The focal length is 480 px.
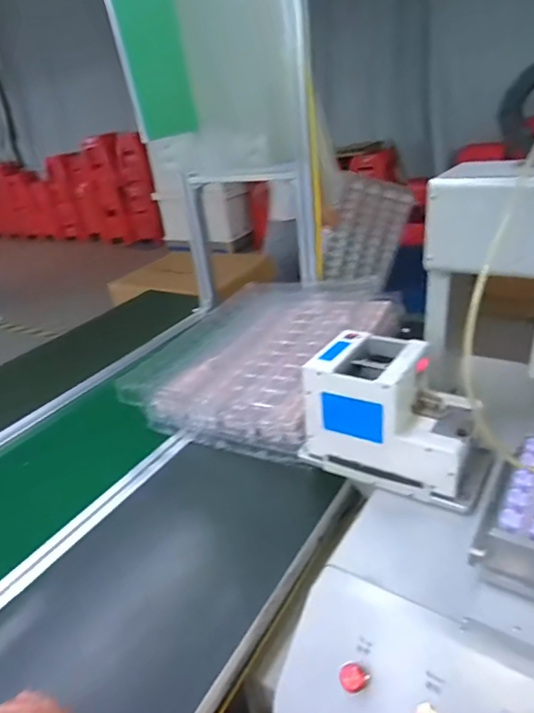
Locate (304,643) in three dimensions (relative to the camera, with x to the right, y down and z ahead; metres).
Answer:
(0.039, 0.305, 0.499)

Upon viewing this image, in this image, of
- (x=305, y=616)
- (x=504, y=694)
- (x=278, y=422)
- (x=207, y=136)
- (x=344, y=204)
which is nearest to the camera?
(x=504, y=694)

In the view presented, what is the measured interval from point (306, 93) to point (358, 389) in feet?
2.545

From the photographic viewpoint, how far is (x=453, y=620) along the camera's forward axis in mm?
464

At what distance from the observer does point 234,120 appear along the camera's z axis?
1.070 m

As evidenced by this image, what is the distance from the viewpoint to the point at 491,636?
1.445ft

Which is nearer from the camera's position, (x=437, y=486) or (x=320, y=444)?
(x=437, y=486)

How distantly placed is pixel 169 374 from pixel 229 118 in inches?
22.62

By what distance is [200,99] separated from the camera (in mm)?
1086

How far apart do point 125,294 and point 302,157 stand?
4.087ft

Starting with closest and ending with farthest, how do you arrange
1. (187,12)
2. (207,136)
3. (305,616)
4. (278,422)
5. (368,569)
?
(305,616) → (368,569) → (278,422) → (187,12) → (207,136)

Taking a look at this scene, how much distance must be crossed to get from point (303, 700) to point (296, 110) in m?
1.065

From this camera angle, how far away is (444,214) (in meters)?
0.617

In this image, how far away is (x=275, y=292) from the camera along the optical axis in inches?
49.31

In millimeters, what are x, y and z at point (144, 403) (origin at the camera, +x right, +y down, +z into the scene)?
(-223, 86, 873)

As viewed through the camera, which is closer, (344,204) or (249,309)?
(249,309)

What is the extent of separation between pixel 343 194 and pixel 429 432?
6.210 feet

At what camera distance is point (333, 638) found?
490mm

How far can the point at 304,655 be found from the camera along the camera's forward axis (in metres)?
0.493

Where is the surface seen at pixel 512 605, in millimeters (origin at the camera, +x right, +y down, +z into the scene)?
(236, 239, 456)

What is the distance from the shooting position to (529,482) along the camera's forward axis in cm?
50.8

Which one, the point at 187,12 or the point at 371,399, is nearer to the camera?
the point at 371,399

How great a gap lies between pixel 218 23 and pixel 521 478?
0.966 m
